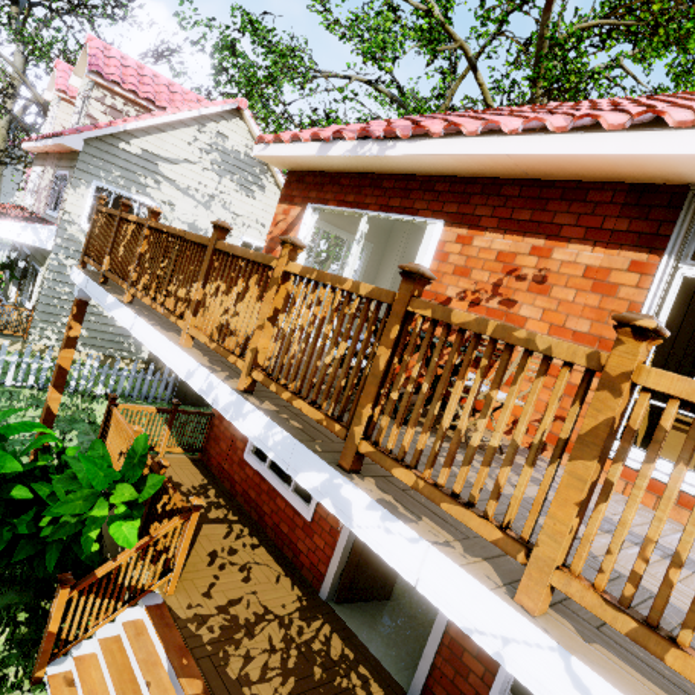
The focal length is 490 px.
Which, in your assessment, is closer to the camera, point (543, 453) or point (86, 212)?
point (543, 453)

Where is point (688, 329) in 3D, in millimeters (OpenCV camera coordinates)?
(3667, -195, 5323)

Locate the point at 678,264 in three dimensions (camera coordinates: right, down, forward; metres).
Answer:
(2.85, -0.72, 4.24)

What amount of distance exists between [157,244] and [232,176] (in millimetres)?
12624

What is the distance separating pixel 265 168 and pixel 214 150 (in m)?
2.00

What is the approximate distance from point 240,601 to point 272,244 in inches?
228

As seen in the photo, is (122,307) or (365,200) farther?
(365,200)

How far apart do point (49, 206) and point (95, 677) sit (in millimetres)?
15014

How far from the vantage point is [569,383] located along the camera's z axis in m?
4.69

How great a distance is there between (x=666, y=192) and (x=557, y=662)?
4243 mm

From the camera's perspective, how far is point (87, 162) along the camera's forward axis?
13757 millimetres

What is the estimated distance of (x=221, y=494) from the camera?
828 cm

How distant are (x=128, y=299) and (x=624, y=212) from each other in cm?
513

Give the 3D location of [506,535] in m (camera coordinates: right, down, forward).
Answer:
(0.60, 0.71, 1.87)

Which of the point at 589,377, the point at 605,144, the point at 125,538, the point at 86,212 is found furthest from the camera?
the point at 86,212

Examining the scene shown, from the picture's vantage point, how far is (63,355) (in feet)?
23.3

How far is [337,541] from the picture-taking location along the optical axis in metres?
6.48

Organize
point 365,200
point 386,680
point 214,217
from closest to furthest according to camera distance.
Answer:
point 386,680 < point 365,200 < point 214,217

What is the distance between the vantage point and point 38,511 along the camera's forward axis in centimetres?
520

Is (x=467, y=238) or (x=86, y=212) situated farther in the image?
(x=86, y=212)

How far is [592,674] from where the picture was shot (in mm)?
1535

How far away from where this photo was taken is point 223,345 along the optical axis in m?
3.71

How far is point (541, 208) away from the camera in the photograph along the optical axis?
5200 mm
